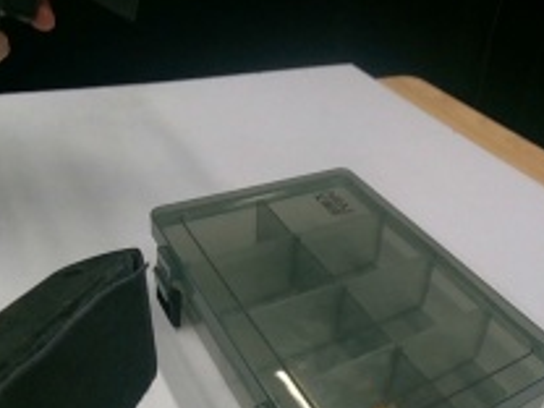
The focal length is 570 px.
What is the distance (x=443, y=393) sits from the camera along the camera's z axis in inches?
8.99

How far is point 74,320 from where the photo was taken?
72mm

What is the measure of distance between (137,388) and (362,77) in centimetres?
62.6

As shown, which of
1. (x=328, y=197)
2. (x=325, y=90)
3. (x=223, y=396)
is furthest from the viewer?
(x=325, y=90)

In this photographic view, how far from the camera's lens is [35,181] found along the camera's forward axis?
44.5cm

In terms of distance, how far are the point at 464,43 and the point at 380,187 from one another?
110.4 cm

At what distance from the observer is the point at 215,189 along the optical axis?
44.6 centimetres

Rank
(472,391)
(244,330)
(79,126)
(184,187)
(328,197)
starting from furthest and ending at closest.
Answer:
(79,126), (184,187), (328,197), (244,330), (472,391)

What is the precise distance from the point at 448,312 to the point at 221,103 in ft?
1.15

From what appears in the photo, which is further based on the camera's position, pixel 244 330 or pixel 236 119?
pixel 236 119

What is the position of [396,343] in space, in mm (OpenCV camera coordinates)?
(57, 64, 253)

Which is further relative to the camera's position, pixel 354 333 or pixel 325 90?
pixel 325 90

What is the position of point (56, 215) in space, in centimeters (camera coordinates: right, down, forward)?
(-14.0, 0.9, 41.0)

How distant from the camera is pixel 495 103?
62.44 inches

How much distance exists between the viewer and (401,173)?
1.576 feet

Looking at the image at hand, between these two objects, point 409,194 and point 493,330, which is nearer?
point 493,330

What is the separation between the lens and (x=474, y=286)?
0.29m

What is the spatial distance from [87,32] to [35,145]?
1.482 feet

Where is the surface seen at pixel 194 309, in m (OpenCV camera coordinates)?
(-0.037, 0.054, 0.296)

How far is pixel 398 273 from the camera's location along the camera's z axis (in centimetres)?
30.5

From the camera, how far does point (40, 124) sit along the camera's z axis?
52.3cm

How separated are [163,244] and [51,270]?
0.08m

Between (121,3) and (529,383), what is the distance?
1.004 ft
